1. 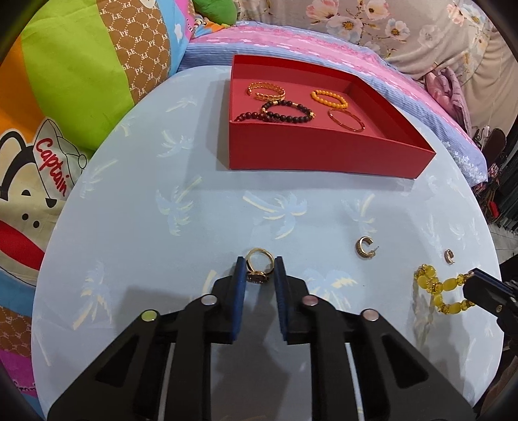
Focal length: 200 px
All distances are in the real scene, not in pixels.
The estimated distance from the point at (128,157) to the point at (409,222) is 29.8 centimeters.
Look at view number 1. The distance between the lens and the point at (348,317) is 6.9 centimeters.
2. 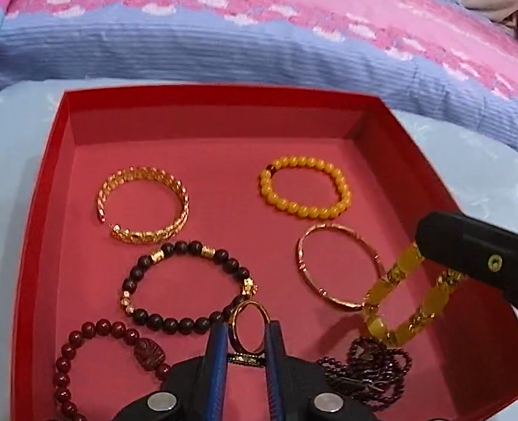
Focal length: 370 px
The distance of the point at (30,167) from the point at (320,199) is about 21.1 centimeters.
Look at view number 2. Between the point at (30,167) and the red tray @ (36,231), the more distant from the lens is the point at (30,167).
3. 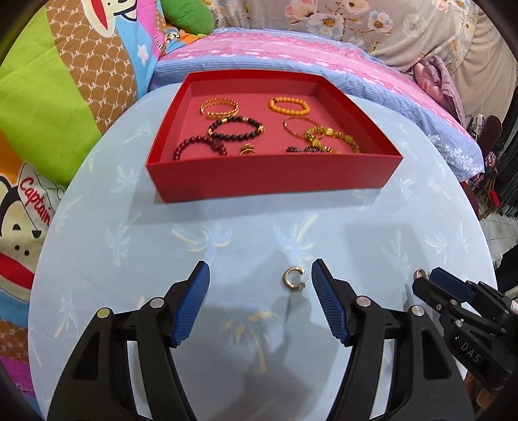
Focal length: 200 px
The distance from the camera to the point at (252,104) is 28.6 centimeters.
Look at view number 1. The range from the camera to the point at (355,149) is 15.8 centimeters.
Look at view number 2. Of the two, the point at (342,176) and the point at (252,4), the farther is the point at (252,4).
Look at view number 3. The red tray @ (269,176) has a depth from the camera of 16.2 centimeters.
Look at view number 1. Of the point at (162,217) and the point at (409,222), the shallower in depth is the point at (162,217).
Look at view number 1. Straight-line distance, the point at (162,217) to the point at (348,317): 13.7 centimeters.
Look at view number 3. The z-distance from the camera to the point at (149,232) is 15.4 centimeters.
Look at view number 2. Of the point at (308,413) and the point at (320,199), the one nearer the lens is the point at (308,413).
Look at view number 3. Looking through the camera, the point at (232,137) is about 22.3 centimeters away.
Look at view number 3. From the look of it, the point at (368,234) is 16.8 centimeters from the camera.
